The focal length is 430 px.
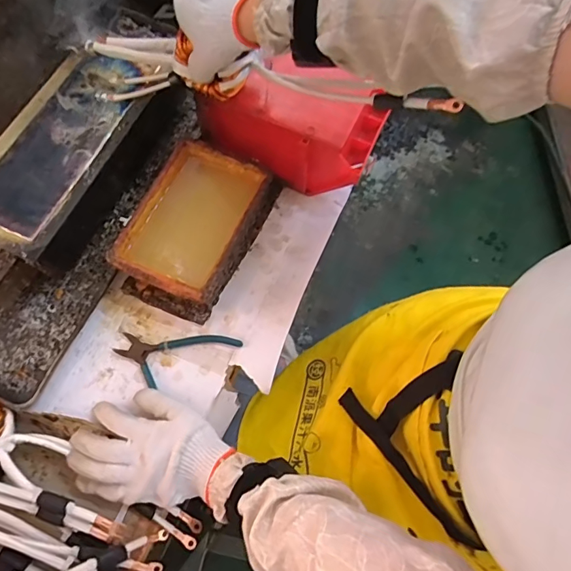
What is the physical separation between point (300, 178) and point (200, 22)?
0.238 meters

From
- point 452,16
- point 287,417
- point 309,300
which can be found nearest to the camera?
point 452,16

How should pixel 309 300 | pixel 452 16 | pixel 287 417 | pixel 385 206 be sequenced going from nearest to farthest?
pixel 452 16, pixel 287 417, pixel 309 300, pixel 385 206

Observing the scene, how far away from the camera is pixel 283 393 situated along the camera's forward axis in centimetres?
60.1

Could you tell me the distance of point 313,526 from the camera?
1.111ft

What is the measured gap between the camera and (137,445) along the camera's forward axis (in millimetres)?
466

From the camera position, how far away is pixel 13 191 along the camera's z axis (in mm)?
517

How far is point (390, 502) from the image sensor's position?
0.480m

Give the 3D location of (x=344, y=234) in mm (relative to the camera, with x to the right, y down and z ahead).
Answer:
(212, -182, 1540)

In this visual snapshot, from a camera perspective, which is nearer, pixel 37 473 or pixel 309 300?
pixel 37 473

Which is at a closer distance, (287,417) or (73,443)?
(73,443)

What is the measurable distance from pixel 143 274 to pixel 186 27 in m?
0.268

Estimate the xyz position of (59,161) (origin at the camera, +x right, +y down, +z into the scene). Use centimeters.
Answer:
(-28.2, -15.5, 53.4)

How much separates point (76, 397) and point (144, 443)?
0.120 meters

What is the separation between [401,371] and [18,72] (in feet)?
2.336

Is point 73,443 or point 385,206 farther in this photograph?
point 385,206

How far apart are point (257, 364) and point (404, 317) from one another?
0.200 m

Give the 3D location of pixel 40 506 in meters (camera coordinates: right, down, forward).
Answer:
(-0.250, 0.226, 0.447)

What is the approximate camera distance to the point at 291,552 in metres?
0.341

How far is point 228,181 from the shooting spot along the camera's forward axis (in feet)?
1.886

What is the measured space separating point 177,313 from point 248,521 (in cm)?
26.2

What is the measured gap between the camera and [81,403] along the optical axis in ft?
1.692

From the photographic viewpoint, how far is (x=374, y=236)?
1569mm
